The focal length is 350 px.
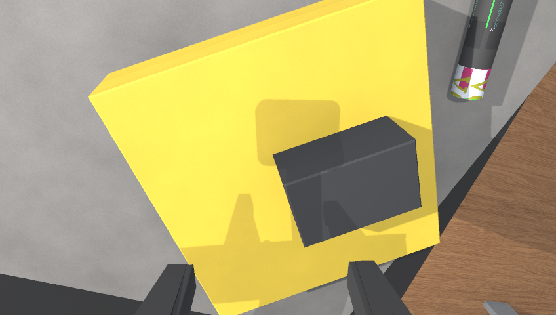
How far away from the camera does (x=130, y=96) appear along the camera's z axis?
0.15m

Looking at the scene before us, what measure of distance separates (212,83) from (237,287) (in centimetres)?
13.1

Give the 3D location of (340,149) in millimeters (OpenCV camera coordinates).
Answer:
(29, -4, 166)

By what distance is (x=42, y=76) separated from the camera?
0.596 feet

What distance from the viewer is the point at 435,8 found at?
7.93 inches

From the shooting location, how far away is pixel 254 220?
0.20 meters

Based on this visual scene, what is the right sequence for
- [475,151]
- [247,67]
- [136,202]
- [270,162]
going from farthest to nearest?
1. [475,151]
2. [136,202]
3. [270,162]
4. [247,67]

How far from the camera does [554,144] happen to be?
142.0cm

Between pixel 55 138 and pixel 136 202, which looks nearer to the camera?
pixel 55 138

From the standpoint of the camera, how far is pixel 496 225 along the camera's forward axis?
158.6 cm

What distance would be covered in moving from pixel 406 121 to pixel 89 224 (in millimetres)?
203

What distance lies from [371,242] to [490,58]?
129mm

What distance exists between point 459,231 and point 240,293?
1588mm

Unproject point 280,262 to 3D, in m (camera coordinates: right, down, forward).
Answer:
(0.001, 0.065, 0.218)

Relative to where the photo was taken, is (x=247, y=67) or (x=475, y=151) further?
(x=475, y=151)

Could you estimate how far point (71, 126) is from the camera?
0.20 metres

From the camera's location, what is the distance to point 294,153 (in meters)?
0.17
